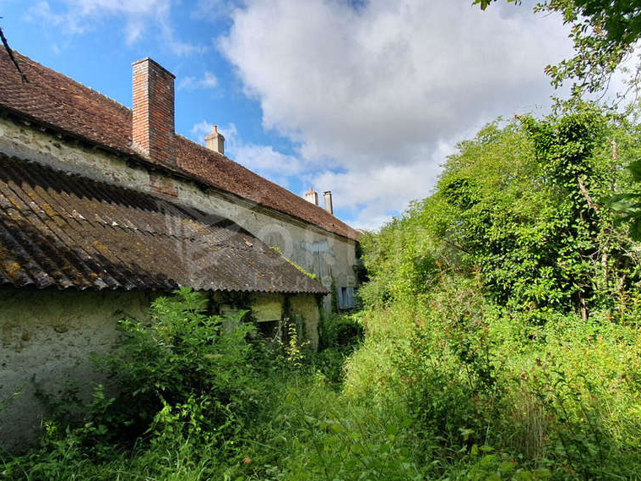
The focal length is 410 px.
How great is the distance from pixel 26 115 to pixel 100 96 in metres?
5.13

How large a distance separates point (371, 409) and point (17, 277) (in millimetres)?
4311

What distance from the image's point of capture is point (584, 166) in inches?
353

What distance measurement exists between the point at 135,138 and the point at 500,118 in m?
18.3

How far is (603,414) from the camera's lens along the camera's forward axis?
4612 millimetres

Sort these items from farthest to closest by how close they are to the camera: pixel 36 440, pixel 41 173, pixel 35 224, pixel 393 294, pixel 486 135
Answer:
pixel 486 135
pixel 393 294
pixel 41 173
pixel 35 224
pixel 36 440

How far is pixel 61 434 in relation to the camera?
13.8 feet

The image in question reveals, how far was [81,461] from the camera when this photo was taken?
3652mm

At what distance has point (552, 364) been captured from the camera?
5749mm

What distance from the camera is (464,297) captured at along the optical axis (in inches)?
339

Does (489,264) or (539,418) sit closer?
(539,418)

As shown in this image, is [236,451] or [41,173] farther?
[41,173]

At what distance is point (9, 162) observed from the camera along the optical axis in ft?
20.1

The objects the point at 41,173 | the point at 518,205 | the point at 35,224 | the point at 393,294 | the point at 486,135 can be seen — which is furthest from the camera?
the point at 486,135

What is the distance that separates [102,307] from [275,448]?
9.18 feet

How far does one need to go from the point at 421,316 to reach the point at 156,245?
4.47 meters

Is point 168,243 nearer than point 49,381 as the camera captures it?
No

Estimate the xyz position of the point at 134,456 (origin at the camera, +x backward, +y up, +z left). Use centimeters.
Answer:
(-407, -218, 188)

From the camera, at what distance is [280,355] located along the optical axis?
740cm

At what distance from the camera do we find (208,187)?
35.1ft

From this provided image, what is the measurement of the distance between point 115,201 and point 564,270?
9171 millimetres

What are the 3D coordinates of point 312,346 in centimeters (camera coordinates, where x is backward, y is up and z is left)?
(-992, -257, 20)

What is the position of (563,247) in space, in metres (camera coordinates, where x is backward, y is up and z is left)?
(-9.03, -0.15, -5.22)
